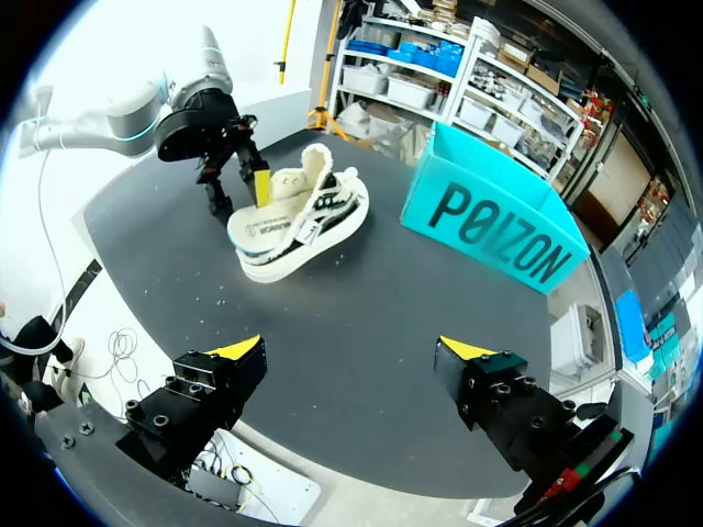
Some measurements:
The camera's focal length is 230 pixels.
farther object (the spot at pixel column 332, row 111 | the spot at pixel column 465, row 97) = the spot at pixel column 332, row 111
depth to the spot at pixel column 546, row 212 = 472 millimeters
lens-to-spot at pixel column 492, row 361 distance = 70 millimeters
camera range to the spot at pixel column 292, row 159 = 521 millimeters
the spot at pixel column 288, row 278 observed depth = 318 millimeters
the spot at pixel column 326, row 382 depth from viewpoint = 242 millimeters
